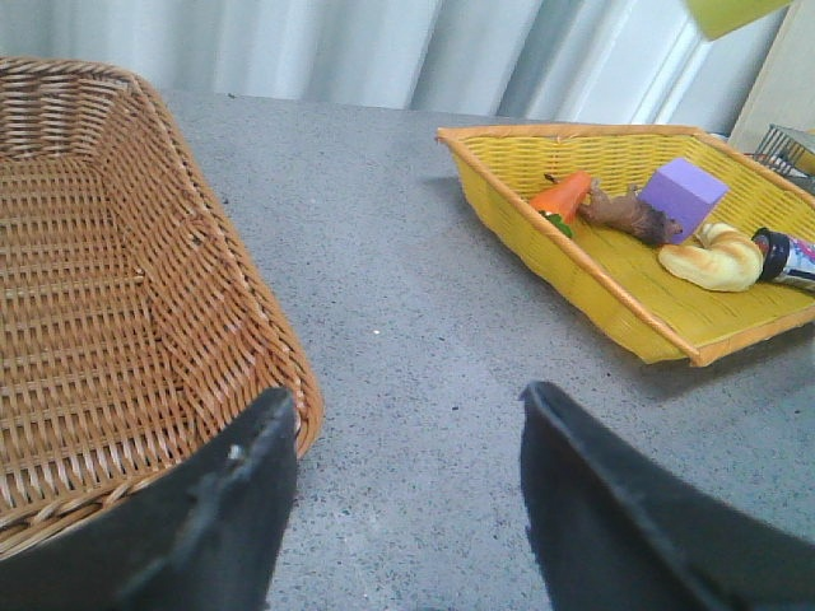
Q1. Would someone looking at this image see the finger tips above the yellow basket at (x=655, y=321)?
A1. No.

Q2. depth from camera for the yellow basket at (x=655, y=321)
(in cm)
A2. ~40.4 cm.

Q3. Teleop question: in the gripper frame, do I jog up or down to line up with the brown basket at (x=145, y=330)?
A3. Down.

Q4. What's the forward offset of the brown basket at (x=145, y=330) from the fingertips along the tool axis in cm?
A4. ~20.5 cm.

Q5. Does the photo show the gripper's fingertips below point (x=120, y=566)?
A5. No.

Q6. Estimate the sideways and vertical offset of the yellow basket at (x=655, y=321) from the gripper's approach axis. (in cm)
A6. Right: 16.2 cm; down: 9.4 cm.

